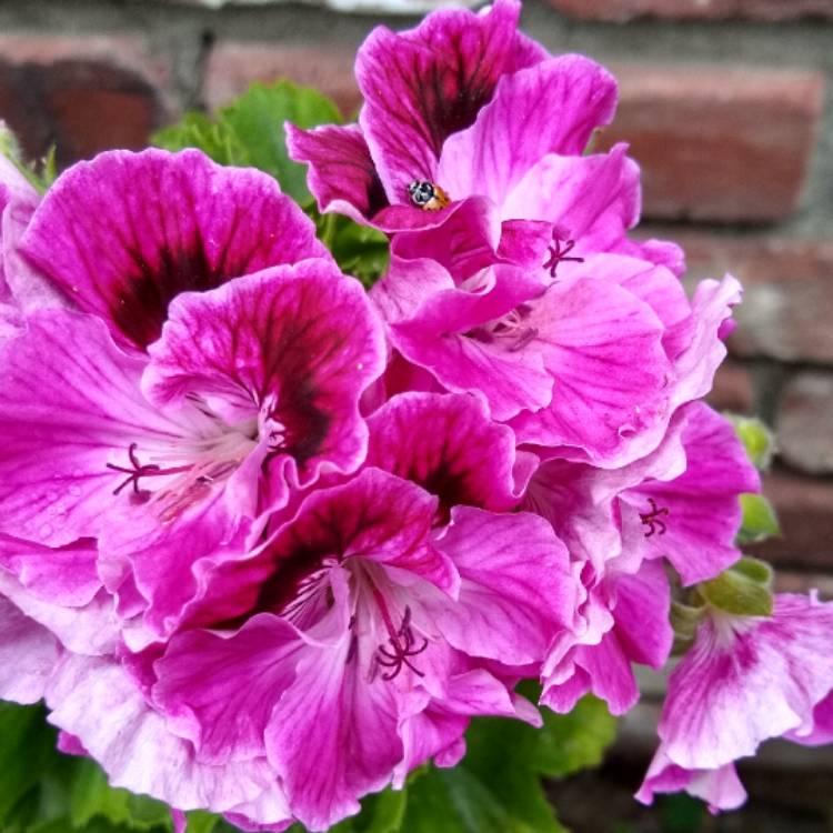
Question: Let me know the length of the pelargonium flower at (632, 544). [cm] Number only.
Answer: 5.2

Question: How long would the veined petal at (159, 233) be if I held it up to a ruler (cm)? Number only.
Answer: 3.9

